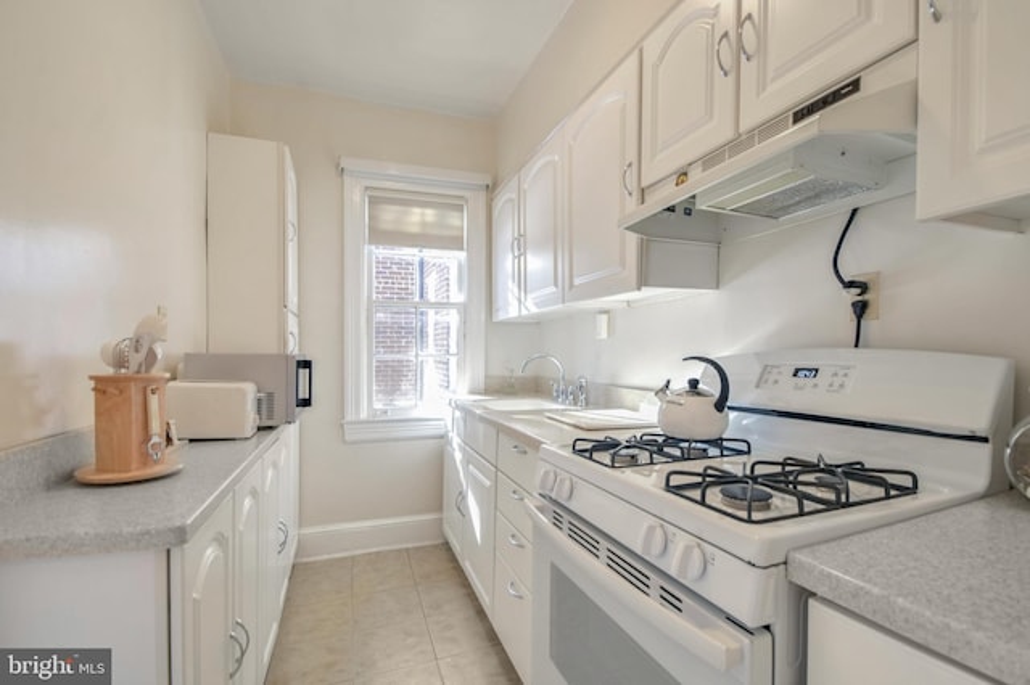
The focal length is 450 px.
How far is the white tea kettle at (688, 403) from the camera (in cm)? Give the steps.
Opposite edges: (692, 355), (692, 441)
Actual size ≈ 21.1 cm
Size in pixels = 441 - 355 = 86 px
Distance from the camera = focal length * actual size / size in pixels = 450 * 21.1 / 86 = 110.4 cm
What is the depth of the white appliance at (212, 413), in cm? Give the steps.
Opposite edges: (166, 409), (257, 409)
Actual size ≈ 30.4 cm
Size in pixels = 257 - 166 = 91 px
Distance from the camera = focal length * actual size / size in pixels = 450 * 30.4 / 91 = 150.3 cm
